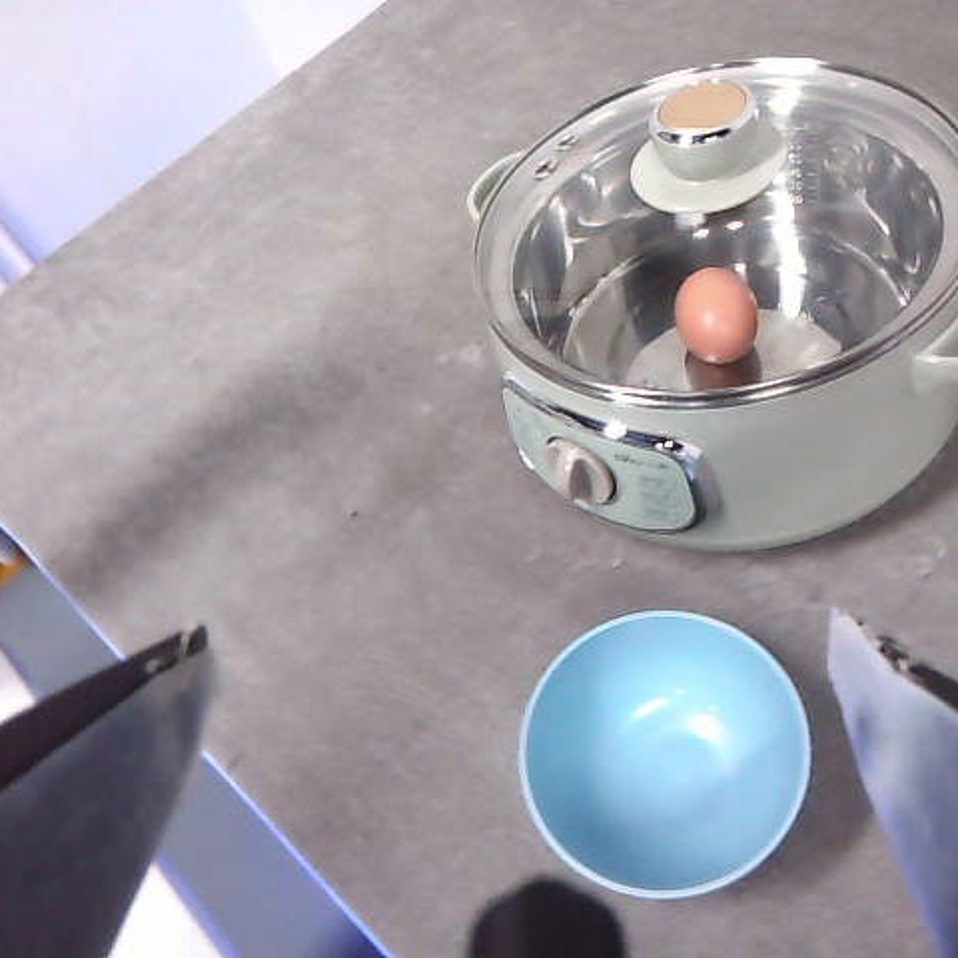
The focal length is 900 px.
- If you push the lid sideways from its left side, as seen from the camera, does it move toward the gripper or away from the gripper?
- Away from the gripper
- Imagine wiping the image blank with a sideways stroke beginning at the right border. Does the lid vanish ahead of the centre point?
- Yes
